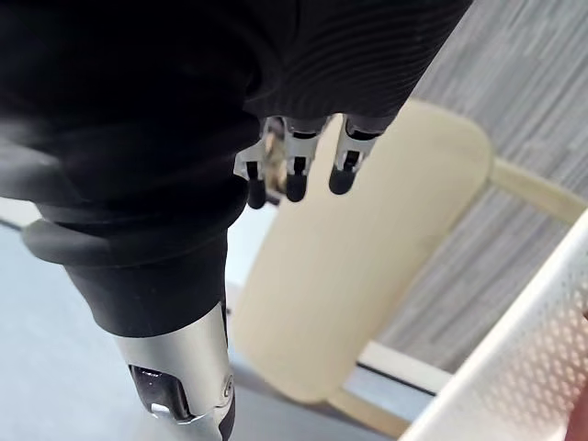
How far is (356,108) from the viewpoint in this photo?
9.1 centimetres

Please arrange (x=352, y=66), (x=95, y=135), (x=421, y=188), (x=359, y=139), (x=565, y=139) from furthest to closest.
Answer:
(x=565, y=139)
(x=421, y=188)
(x=359, y=139)
(x=352, y=66)
(x=95, y=135)

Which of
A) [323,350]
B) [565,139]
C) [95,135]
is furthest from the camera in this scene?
[565,139]

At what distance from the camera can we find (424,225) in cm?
31.8

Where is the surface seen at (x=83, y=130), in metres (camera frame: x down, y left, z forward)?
(-0.015, 0.030, 0.042)

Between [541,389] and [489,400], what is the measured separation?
44 mm

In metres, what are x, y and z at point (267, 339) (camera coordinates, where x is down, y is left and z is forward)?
(0.150, 0.026, 0.387)

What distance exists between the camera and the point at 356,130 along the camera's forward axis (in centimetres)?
12.6

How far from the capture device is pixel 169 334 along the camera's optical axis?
6.4 centimetres

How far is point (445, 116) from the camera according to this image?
1.003ft

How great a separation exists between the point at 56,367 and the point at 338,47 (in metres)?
0.785

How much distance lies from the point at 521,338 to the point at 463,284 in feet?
2.538

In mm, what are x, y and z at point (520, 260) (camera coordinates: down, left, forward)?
(82, -662, 786)

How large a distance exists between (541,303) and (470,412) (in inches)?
4.59

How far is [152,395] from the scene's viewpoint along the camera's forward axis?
0.071 m

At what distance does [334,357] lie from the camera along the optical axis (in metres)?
0.364

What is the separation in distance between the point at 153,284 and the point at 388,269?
323 mm

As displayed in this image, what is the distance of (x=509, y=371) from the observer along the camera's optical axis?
0.238 metres

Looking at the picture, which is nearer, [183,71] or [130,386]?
[183,71]

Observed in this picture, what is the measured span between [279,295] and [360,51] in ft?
1.145

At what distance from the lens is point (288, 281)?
38.5 centimetres

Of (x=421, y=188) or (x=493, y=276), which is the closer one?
(x=421, y=188)
